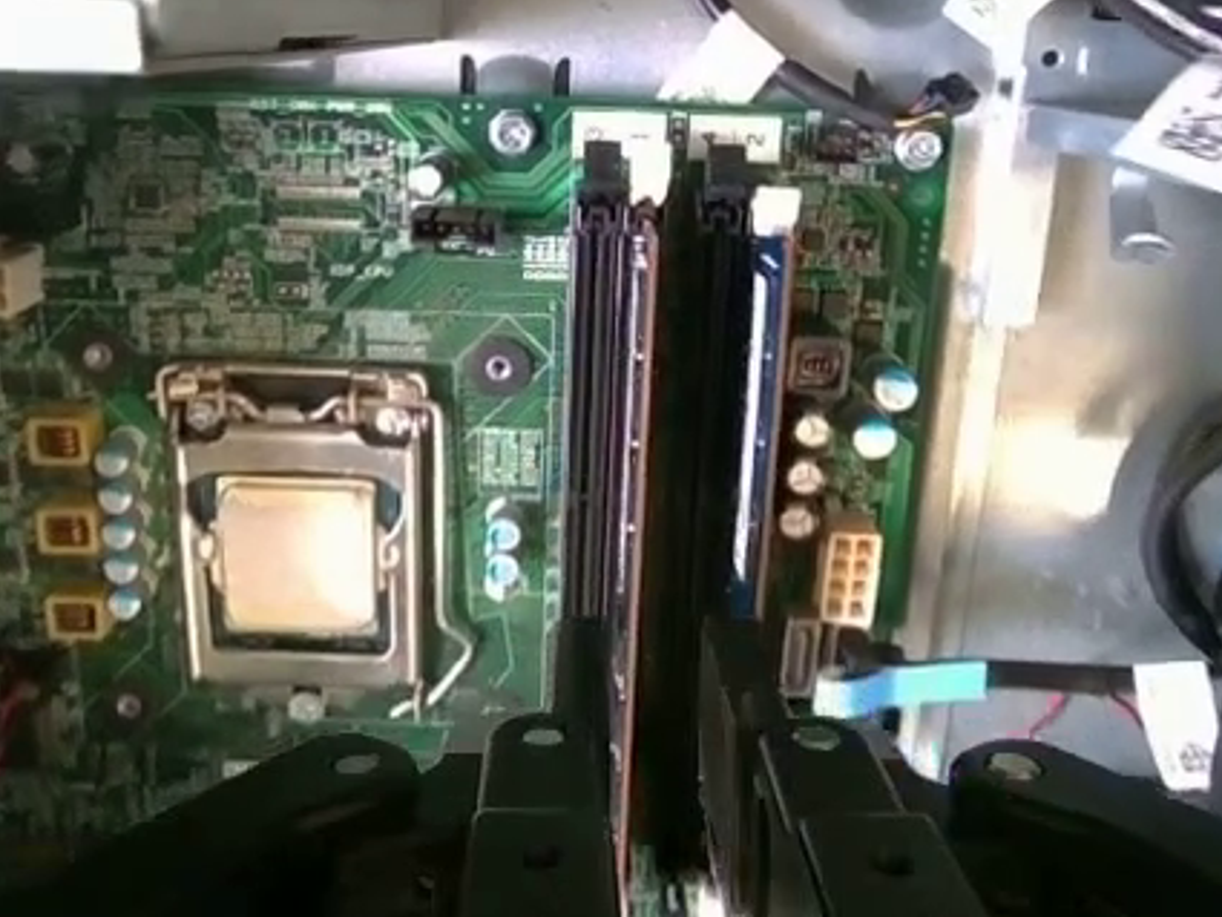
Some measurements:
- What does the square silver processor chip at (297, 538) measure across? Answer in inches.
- That'd be about 1.2 inches.
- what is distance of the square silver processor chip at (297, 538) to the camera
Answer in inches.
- About 8.5 inches from the camera.
